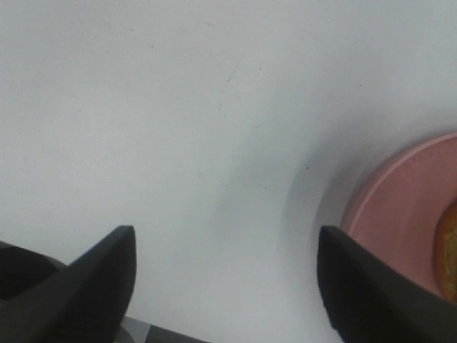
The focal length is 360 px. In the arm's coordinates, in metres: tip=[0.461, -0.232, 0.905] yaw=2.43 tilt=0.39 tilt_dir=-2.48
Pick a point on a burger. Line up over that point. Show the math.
Burger: at (448, 251)
Spot straight below the gripper: (209, 204)
Error right in the picture ≈ 0.176 m
Error up in the picture ≈ -0.034 m
Picture right, in the arm's axes = (cos(yaw), sin(yaw)) = (cos(2.43), sin(2.43)) = (-0.757, 0.653)
Picture up, in the arm's axes = (-sin(yaw), cos(yaw)) = (-0.653, -0.757)
Move = error right · picture right + error up · picture up = 0.176 · (-0.757, 0.653) + (-0.034) · (-0.653, -0.757) = (-0.111, 0.141) m
Target = tip + move = (0.461, -0.232) + (-0.111, 0.141) = (0.350, -0.091) m
Distance to move = √((-0.111)² + 0.141²) = 0.179 m
Lined up to begin with (within 0.02 m)? 0.179 ≥ 0.02, so no
